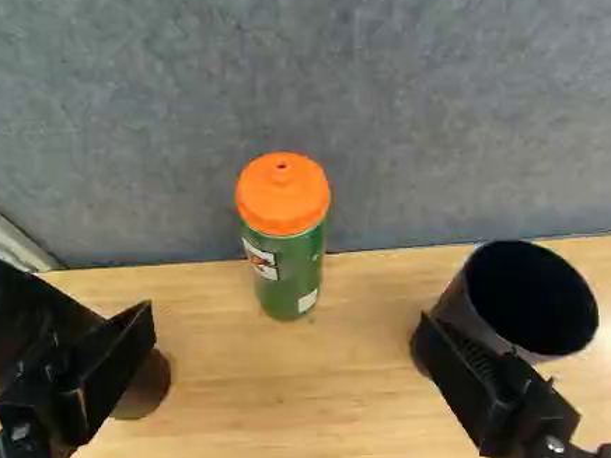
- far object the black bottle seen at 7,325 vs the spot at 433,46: The spot at 433,46
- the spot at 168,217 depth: 388 mm
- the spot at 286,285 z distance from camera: 306 mm
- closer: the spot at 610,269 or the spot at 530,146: The spot at 530,146
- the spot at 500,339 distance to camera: 225 mm
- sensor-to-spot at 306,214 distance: 237 mm
